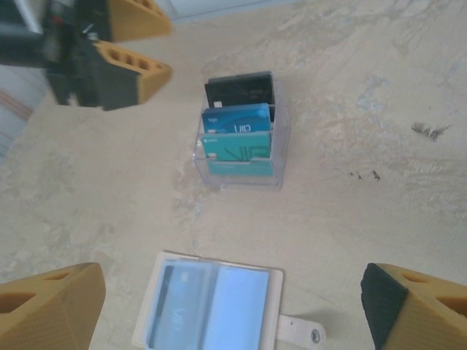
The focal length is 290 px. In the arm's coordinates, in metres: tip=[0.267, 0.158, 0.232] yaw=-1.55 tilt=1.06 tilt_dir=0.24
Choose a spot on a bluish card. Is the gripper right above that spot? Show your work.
Bluish card: pixel (171, 314)
Where the gripper would land: (316, 321)
Error right in the image ~ -0.157 m
Error up in the image ~ 0.010 m
Image right, in the arm's axes = (cos(yaw), sin(yaw)) = (cos(-1.55), sin(-1.55)) = (0.021, -1.000)
Image up, in the arm's axes = (-sin(yaw), cos(yaw)) = (1.000, 0.021)
Move = error right * image right + error up * image up = -0.157 * (0.021, -1.000) + 0.010 * (1.000, 0.021) = (0.007, 0.157) m
Goal = tip + move = (0.267, 0.158) + (0.007, 0.157) = (0.274, 0.315) m
Distance to move = sqrt(0.007**2 + 0.157**2) = 0.157 m
Lined up (within 0.02 m)? 0.157 >= 0.02, so no
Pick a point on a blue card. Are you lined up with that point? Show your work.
Blue card: pixel (236, 117)
Where the gripper would land: (316, 321)
Error right in the image ~ -0.059 m
Error up in the image ~ 0.221 m
Image right, in the arm's axes = (cos(yaw), sin(yaw)) = (cos(-1.55), sin(-1.55)) = (0.021, -1.000)
Image up, in the arm's axes = (-sin(yaw), cos(yaw)) = (1.000, 0.021)
Move = error right * image right + error up * image up = -0.059 * (0.021, -1.000) + 0.221 * (1.000, 0.021) = (0.220, 0.064) m
Goal = tip + move = (0.267, 0.158) + (0.220, 0.064) = (0.487, 0.222) m
Distance to move = sqrt(0.220**2 + 0.064**2) = 0.229 m
Lined up (within 0.02 m)? 0.229 >= 0.02, so no
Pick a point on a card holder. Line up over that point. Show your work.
Card holder: pixel (241, 306)
Where the gripper would land: (316, 321)
Error right in the image ~ -0.076 m
Error up in the image ~ 0.017 m
Image right, in the arm's axes = (cos(yaw), sin(yaw)) = (cos(-1.55), sin(-1.55)) = (0.021, -1.000)
Image up, in the arm's axes = (-sin(yaw), cos(yaw)) = (1.000, 0.021)
Move = error right * image right + error up * image up = -0.076 * (0.021, -1.000) + 0.017 * (1.000, 0.021) = (0.015, 0.076) m
Goal = tip + move = (0.267, 0.158) + (0.015, 0.076) = (0.282, 0.234) m
Distance to move = sqrt(0.015**2 + 0.076**2) = 0.077 m
Already lined up (within 0.02 m)? 0.077 >= 0.02, so no
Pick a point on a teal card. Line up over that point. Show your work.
Teal card: pixel (235, 144)
Where the gripper would land: (316, 321)
Error right in the image ~ -0.065 m
Error up in the image ~ 0.190 m
Image right, in the arm's axes = (cos(yaw), sin(yaw)) = (cos(-1.55), sin(-1.55)) = (0.021, -1.000)
Image up, in the arm's axes = (-sin(yaw), cos(yaw)) = (1.000, 0.021)
Move = error right * image right + error up * image up = -0.065 * (0.021, -1.000) + 0.190 * (1.000, 0.021) = (0.189, 0.069) m
Goal = tip + move = (0.267, 0.158) + (0.189, 0.069) = (0.456, 0.227) m
Distance to move = sqrt(0.189**2 + 0.069**2) = 0.201 m
Already lined up (within 0.02 m)? 0.201 >= 0.02, so no
